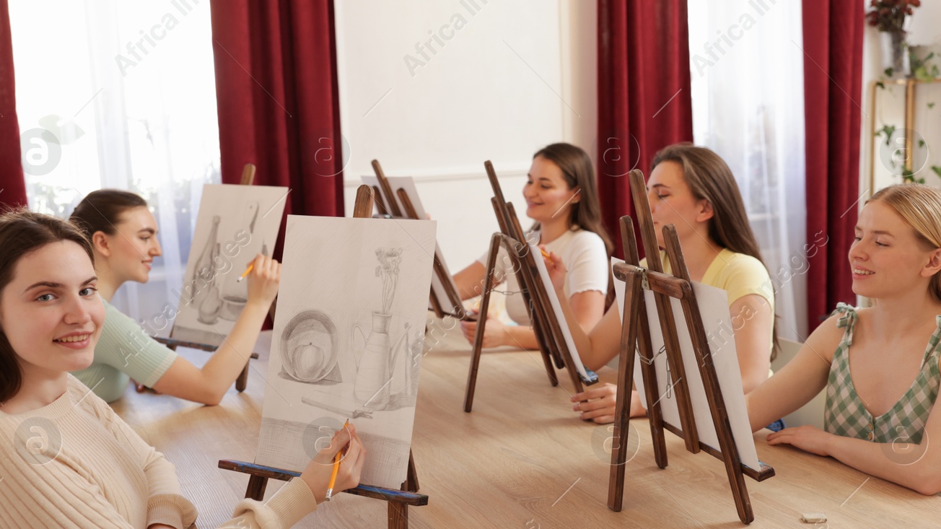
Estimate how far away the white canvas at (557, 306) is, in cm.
208.2
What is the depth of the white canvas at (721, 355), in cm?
145.6
